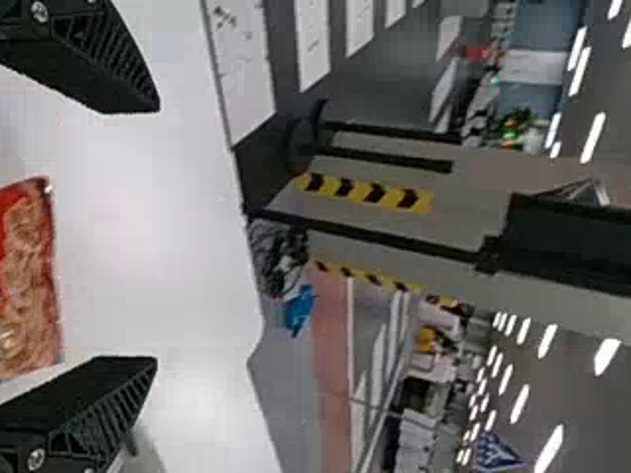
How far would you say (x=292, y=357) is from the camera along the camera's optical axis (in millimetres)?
3208

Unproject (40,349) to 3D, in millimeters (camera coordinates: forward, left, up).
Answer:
(339, 219, -90)

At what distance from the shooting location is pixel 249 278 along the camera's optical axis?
29.04 inches

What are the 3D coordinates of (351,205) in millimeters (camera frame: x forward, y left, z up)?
(2543, -216, 182)

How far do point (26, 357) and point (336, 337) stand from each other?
4.004 metres

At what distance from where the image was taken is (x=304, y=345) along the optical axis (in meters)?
3.404

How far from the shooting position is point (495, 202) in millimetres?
2283

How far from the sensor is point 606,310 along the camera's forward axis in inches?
87.42

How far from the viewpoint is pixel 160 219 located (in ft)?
1.665

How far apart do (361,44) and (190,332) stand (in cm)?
301.0

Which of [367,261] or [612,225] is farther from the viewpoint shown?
[367,261]

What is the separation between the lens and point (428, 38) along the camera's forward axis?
5.231 metres

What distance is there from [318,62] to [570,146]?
28.734 feet

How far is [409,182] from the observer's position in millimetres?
2503

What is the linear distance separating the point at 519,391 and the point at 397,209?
808.7 centimetres

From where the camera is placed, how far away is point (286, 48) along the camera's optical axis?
216.5 cm

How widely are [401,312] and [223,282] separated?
24.305 ft

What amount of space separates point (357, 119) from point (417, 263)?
142.4 centimetres

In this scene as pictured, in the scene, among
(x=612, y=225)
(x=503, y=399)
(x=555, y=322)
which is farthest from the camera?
(x=503, y=399)

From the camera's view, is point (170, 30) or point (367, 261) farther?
point (367, 261)

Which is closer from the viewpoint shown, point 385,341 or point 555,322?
point 555,322

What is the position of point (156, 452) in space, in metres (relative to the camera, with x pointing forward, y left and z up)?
(0.597, 0.222, -0.303)

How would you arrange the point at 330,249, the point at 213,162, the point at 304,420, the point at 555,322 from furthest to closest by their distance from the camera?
the point at 304,420 → the point at 330,249 → the point at 555,322 → the point at 213,162
